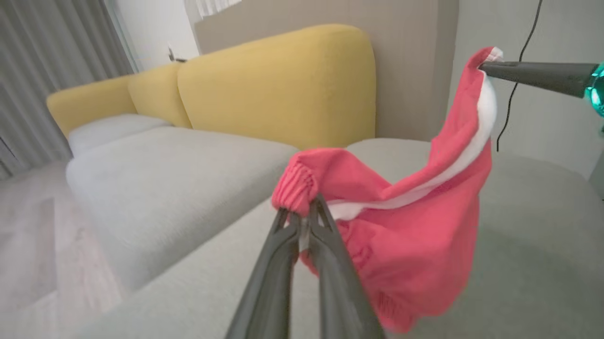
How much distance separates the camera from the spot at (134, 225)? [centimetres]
49.4 cm

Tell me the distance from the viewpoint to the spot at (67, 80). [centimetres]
237.3 cm

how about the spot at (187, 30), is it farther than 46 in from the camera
Yes

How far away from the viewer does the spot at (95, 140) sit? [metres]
1.345 m

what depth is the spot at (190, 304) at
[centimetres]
26.6 cm

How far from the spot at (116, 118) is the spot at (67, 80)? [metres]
1.210 m

